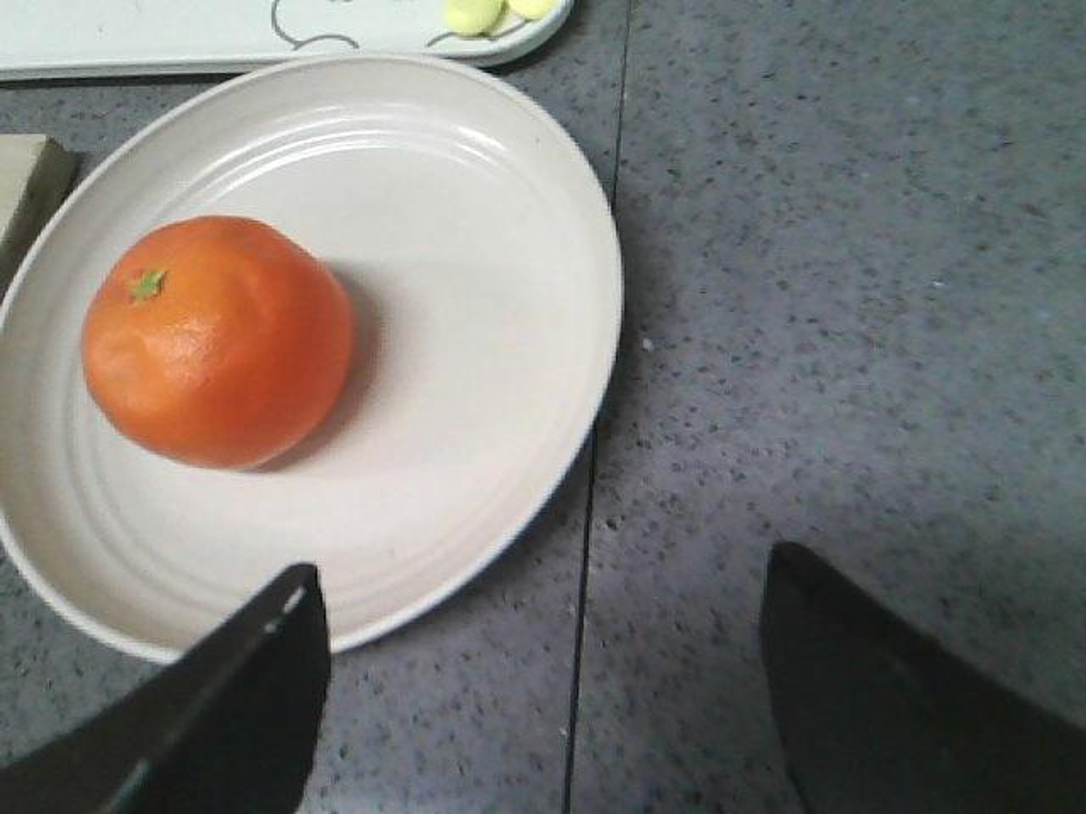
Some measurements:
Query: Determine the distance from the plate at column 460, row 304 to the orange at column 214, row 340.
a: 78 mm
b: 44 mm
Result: a: 78 mm
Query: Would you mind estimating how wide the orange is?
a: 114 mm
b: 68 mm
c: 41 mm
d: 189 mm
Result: b: 68 mm
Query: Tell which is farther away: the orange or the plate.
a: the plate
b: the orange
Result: a: the plate
